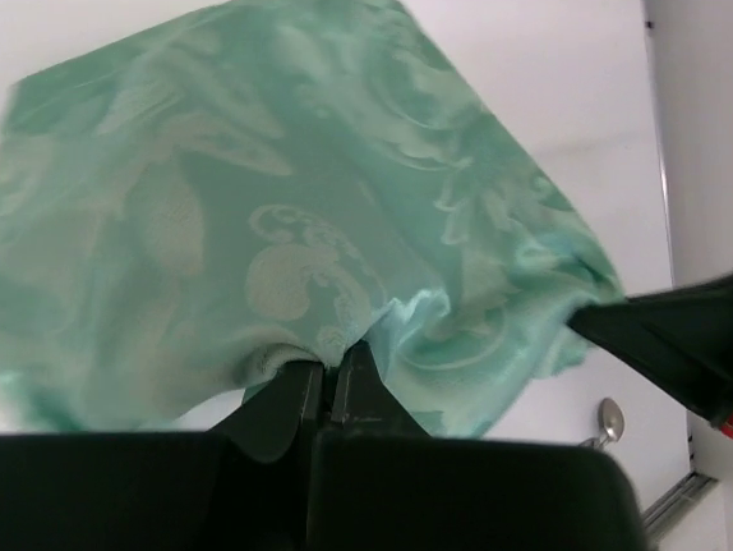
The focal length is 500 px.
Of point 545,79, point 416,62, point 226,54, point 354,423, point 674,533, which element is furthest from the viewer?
point 674,533

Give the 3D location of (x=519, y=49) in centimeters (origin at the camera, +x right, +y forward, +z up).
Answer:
(15.6, 52.2, 23.1)

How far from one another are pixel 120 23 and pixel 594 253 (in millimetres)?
326

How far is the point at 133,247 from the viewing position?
0.927 ft

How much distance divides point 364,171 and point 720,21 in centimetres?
61.0

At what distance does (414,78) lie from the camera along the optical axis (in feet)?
1.296

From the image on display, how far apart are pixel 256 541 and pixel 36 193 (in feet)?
0.977

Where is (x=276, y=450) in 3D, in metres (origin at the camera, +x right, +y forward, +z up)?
(-0.012, 0.068, -0.024)

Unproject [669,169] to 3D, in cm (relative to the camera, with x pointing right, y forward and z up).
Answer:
(43.5, 73.0, 15.2)

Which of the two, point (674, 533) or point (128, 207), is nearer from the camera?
point (128, 207)

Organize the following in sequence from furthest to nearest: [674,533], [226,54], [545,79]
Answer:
[674,533] > [545,79] > [226,54]

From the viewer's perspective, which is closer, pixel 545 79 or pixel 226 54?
pixel 226 54

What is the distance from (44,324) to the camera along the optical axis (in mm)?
269

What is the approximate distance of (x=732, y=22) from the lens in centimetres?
64.9

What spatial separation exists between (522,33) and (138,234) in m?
0.438

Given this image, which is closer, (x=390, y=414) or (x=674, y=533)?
(x=390, y=414)

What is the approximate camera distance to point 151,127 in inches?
12.09

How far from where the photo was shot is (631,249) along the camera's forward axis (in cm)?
64.0

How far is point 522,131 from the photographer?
1.722 feet

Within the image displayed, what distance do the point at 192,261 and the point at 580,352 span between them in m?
0.233

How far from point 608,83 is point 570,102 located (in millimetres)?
83

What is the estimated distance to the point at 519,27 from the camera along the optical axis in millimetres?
521

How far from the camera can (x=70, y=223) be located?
282mm
